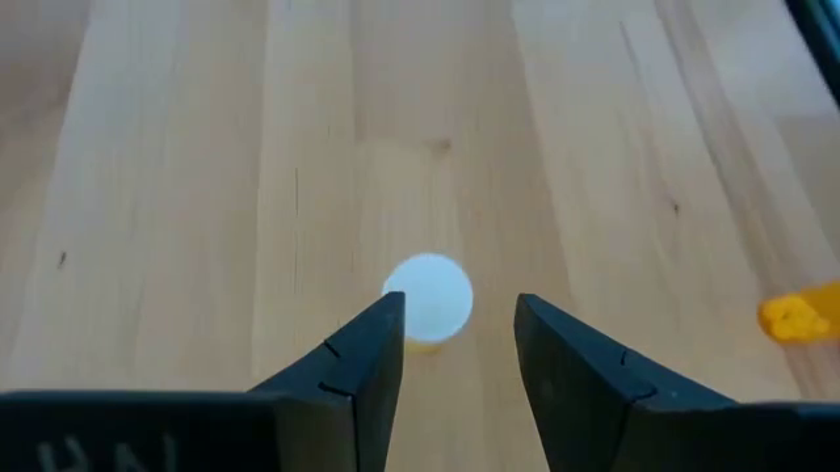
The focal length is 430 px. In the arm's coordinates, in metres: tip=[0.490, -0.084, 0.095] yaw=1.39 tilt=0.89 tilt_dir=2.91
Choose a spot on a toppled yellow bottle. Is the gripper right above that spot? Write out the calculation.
Toppled yellow bottle: pixel (797, 315)
Where the gripper would land: (435, 383)
Offset right in the picture ≈ 0.161 m
Offset up in the picture ≈ 0.027 m
Picture right, in the arm's axes = (cos(yaw), sin(yaw)) = (cos(1.39), sin(1.39)) = (0.180, 0.984)
Picture up, in the arm's axes = (-sin(yaw), cos(yaw)) = (-0.984, 0.180)
Move = offset right * picture right + offset up * picture up = 0.161 * (0.180, 0.984) + 0.027 * (-0.984, 0.180) = (0.002, 0.163) m
Goal = tip + move = (0.490, -0.084) + (0.002, 0.163) = (0.492, 0.079) m
Distance to move = sqrt(0.002^2 + 0.163^2) = 0.163 m
Lined up (within 0.02 m)? 0.163 >= 0.02, so no
